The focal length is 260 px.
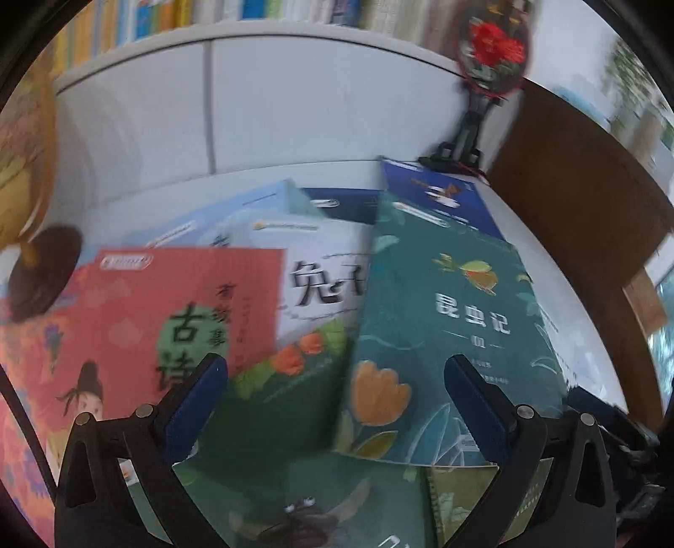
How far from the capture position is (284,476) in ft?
0.290

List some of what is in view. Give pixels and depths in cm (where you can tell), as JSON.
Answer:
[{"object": "brown cabinet", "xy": [581, 181]}, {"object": "white book", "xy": [319, 269], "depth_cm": 16.9}, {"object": "blue book", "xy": [438, 197], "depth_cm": 30.0}, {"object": "red book", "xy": [168, 312], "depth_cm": 12.9}, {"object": "black stand", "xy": [466, 139], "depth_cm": 35.5}, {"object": "white bookcase", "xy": [261, 97], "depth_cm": 23.2}]

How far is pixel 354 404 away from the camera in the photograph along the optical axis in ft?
0.344

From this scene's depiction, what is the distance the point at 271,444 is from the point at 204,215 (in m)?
0.191

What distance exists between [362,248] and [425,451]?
14.4 centimetres

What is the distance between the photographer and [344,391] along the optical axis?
10.9 cm

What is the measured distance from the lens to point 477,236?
0.232 metres

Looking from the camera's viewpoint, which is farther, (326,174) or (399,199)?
(326,174)

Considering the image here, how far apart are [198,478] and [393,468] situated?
91 millimetres

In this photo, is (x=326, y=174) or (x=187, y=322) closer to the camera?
(x=187, y=322)

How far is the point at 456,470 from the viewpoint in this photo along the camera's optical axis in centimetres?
9.7

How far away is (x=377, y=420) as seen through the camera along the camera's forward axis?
0.103 metres

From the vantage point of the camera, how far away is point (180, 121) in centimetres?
21.2

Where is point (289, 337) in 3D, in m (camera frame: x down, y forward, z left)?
(0.031, 0.138, 0.025)

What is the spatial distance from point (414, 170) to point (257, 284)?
0.311 meters

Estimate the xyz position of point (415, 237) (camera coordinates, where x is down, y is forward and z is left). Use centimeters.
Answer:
(-3.5, 20.1, -6.6)

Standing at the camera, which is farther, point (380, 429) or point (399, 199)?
point (399, 199)

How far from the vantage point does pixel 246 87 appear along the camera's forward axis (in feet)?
0.705
